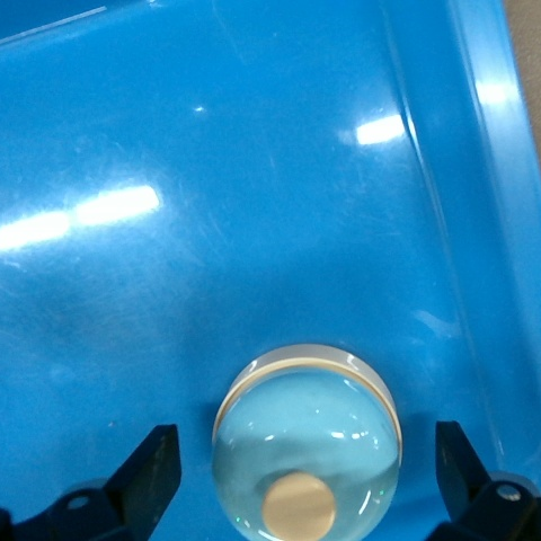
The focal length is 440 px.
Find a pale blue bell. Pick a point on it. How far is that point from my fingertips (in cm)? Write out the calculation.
Where the fingertips would meet: at (307, 431), depth ≈ 16.4 cm
Pale blue bell: at (308, 446), depth ≈ 12.3 cm
Ahead = object depth − fingertip depth = 12.3 − 16.4 = -4.1 cm
Right of the fingertips ≈ 0.3 cm
Down from the fingertips ≈ -1.0 cm
Total distance = √(ahead² + right² + down²) = √((-4.1)² + 0.3² + (-1.0)²) = 4.2 cm
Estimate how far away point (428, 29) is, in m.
0.122
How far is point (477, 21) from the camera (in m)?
0.111
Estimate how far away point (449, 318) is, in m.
0.151
